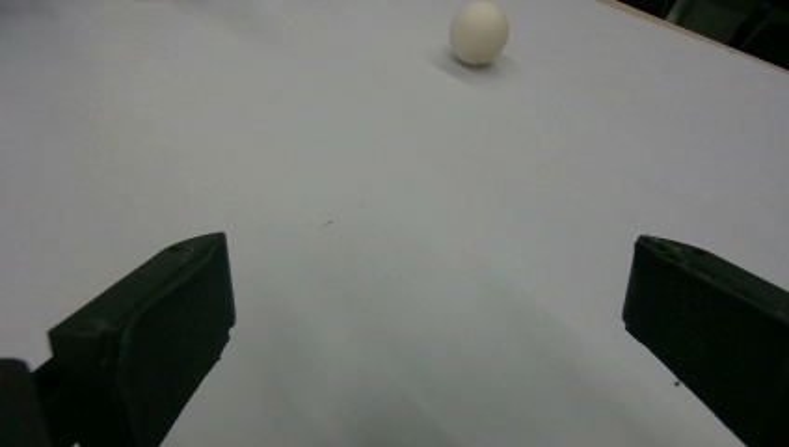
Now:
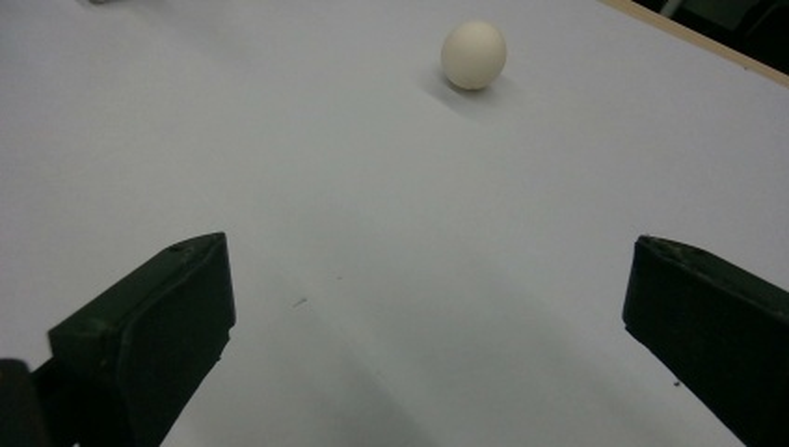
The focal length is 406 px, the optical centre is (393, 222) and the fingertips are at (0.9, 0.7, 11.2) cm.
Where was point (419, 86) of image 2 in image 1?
[428, 61]
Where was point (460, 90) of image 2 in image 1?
[466, 65]
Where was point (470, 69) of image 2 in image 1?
[476, 44]
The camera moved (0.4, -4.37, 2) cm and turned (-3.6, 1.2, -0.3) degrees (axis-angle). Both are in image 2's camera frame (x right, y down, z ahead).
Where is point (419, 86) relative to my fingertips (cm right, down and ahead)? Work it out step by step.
Match in image 1: (428, 61)
Lens distortion: small
Without the rotation = (428, 61) rotated by (3.6, -1.2, 0.3) degrees = (421, 31)
Shift in y = 31 - 86 = -55 px
Pixels from centre = 31 - 222 = -191 px
Depth = (focal length * move down - pixels from centre * move ahead) / shift = (406 * (-4.37) - (-191) * 2) / (-55) = (-1774.22 - (-382)) / (-55) = -1392.22 / (-55) = 25.3 cm
Right of the camera = (x - centre x) * depth / focal length = (419 - 393) * 25.3 / 406 = 1.6 cm
Down from the camera = (y - centre y) * depth / focal length = (86 - 222) * 25.3 / 406 = -8.5 cm
Offset = (right, down, depth) - fingertips = (1.6, -8.5, 25.3) - (0.9, 0.7, 11.2) = (0.7, -9.2, 14.1) cm
If I closed now, would that point be between the fingertips? no
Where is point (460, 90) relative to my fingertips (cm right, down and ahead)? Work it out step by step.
Match in image 1: (466, 65)
Lens distortion: small
Without the rotation = (466, 65) rotated by (3.6, -1.2, 0.3) degrees = (460, 36)
Shift in y = 36 - 90 = -54 px
Pixels from centre = 36 - 222 = -186 px
Depth = (focal length * move down - pixels from centre * move ahead) / shift = (406 * (-4.37) - (-186) * 2) / (-54) = (-1774.22 - (-372)) / (-54) = -1402.22 / (-54) = 26.0 cm
Right of the camera = (x - centre x) * depth / focal length = (460 - 393) * 26.0 / 406 = 4.3 cm
Down from the camera = (y - centre y) * depth / focal length = (90 - 222) * 26.0 / 406 = -8.5 cm
Offset = (right, down, depth) - fingertips = (4.3, -8.5, 26.0) - (0.9, 0.7, 11.2) = (3.4, -9.2, 14.8) cm
If I closed now, would that point be between the fingertips? no
